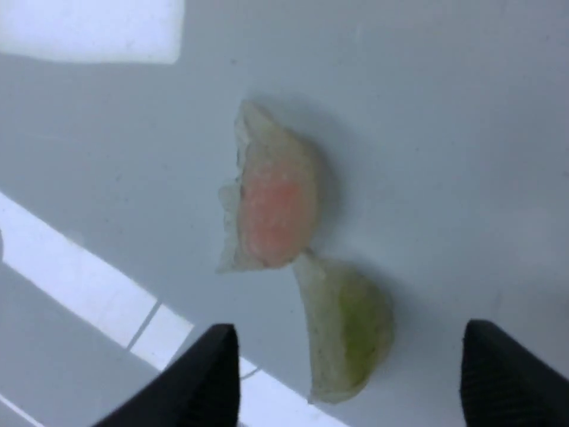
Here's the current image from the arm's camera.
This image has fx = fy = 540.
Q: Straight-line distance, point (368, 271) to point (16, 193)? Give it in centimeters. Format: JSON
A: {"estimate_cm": 11.0}
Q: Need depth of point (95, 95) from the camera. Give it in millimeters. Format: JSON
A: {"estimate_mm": 155}
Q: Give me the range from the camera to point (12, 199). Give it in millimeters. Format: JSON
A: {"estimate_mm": 170}
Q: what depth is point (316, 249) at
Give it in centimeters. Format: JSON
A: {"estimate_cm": 16.3}
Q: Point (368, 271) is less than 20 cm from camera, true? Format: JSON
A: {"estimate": true}
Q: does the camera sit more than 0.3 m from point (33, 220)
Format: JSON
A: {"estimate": false}
